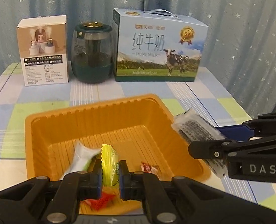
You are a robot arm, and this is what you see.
**Let me know the depth of the orange tray at pixel (92,115). In centimetres, please. A rough figure will do.**
~35 cm

**Is the point at (247,24) farther from the camera than the point at (88,57), or is it the other way around?**
The point at (247,24)

**Report the depth value at the point at (54,188). In centimetres, please. A rough figure will do.**
~8 cm

**Camera distance of the point at (19,172), in centimetres? A rough figure will do.**
~28 cm

**camera to the point at (233,28) distance pls
In centimetres, please. A rough figure will do.**
~73 cm

**camera to the point at (186,183) distance pls
In centimetres, please. A rough figure will do.**
~9 cm

**So is the point at (97,33) further from the camera than 90 cm, would you say?**
No

